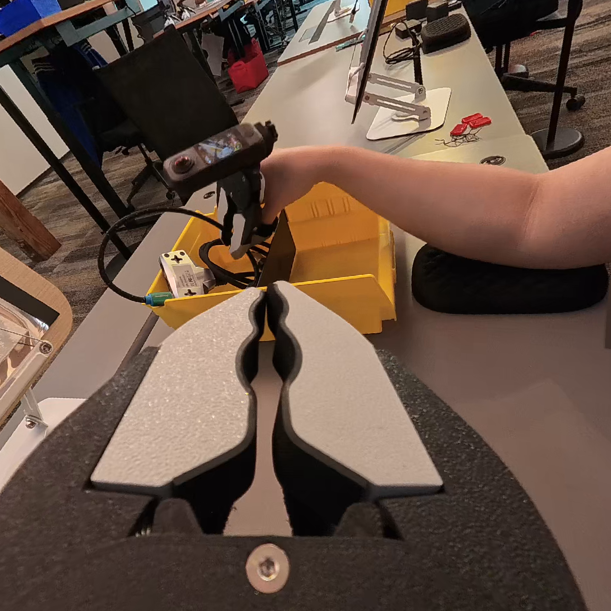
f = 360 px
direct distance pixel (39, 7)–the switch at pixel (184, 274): 87 inches
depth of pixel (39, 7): 67 inches
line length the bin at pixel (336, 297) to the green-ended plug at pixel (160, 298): 9 inches
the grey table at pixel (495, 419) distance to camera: 13 inches
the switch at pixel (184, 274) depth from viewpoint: 18 inches
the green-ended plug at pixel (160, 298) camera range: 17 inches
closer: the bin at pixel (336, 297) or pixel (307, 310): pixel (307, 310)
